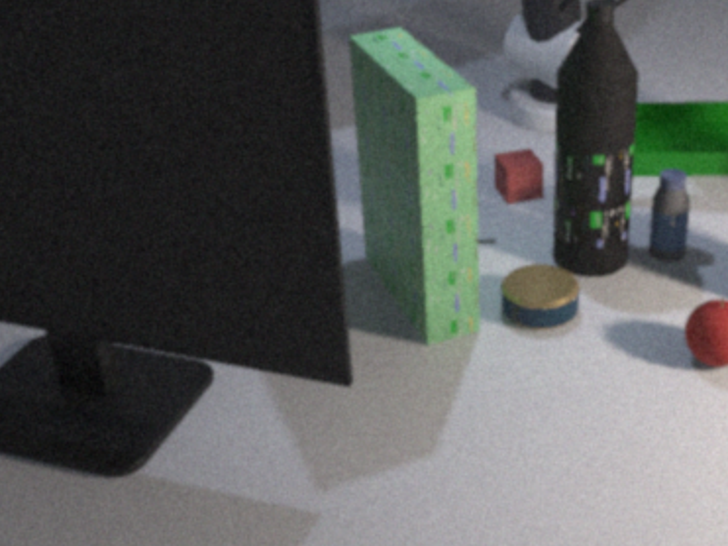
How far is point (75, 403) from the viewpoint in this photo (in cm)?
107.6

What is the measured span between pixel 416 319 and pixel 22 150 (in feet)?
1.413

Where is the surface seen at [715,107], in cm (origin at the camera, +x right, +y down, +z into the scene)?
(51.5, -24.3, 152.8)

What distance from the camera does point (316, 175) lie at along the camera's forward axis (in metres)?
0.836

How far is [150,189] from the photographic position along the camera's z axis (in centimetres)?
90.8

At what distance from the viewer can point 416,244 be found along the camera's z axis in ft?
3.551

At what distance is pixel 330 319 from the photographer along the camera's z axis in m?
0.907

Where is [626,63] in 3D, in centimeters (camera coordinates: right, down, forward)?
(27.7, -22.0, 110.1)

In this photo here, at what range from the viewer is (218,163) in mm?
866

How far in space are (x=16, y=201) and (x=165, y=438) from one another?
25.6 cm

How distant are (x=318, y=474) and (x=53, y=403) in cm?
28.3

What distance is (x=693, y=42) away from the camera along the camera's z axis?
1.835m

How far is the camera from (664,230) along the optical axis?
1.213 meters

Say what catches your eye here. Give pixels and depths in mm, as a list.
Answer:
- can (540,297): 1127 mm
- tray (723,134): 1505 mm
- bottle (670,217): 1201 mm
